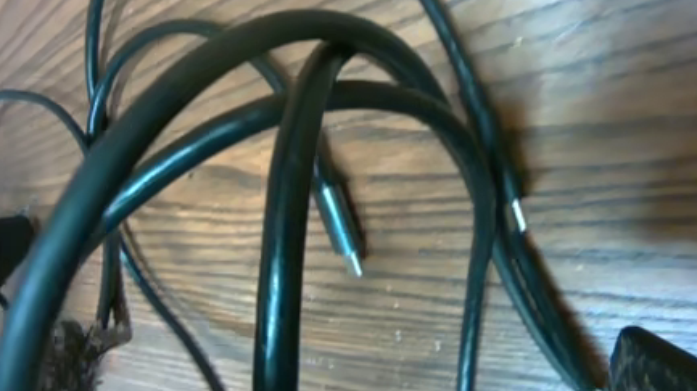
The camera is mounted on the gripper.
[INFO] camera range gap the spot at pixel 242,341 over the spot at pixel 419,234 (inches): 2
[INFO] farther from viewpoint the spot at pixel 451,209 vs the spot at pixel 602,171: spot at pixel 451,209
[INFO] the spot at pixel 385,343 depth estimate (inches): 6
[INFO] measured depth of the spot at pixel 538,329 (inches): 5
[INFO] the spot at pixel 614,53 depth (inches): 4
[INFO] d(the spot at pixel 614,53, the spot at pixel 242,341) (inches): 6
